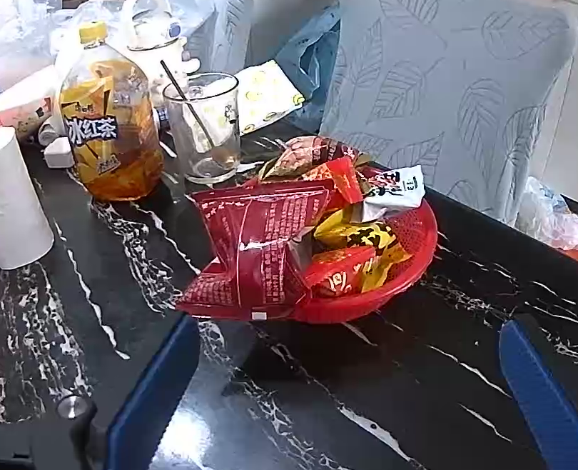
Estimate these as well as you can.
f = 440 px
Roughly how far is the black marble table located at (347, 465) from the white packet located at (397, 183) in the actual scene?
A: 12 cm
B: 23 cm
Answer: B
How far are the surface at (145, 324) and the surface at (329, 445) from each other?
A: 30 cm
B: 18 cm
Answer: B
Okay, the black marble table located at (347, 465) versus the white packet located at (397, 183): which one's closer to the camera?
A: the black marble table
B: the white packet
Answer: A
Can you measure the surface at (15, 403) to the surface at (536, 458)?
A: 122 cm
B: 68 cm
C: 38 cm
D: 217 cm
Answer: C
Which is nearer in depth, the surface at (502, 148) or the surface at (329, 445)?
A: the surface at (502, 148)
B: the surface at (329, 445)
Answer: B
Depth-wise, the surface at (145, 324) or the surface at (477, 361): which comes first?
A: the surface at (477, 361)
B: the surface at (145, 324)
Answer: A
